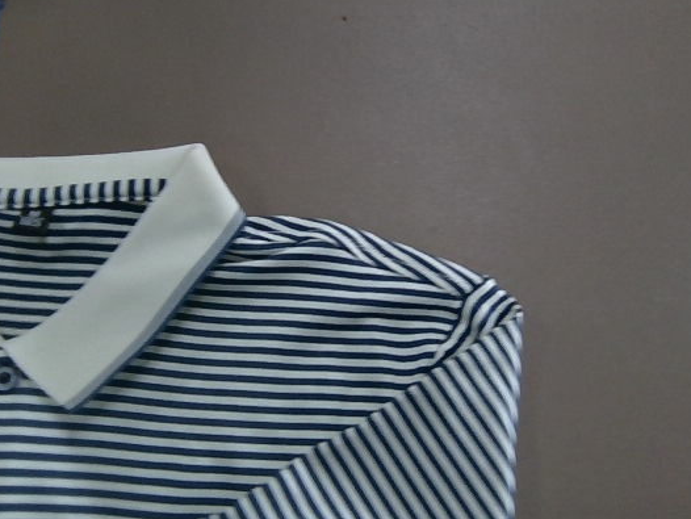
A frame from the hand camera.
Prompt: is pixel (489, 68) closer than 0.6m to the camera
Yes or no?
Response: Yes.

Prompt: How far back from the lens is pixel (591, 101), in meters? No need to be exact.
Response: 0.31

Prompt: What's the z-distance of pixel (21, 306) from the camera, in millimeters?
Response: 268

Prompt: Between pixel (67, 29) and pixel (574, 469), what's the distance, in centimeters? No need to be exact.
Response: 33

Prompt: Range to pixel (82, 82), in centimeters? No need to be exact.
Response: 31

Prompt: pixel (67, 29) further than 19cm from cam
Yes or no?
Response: Yes.

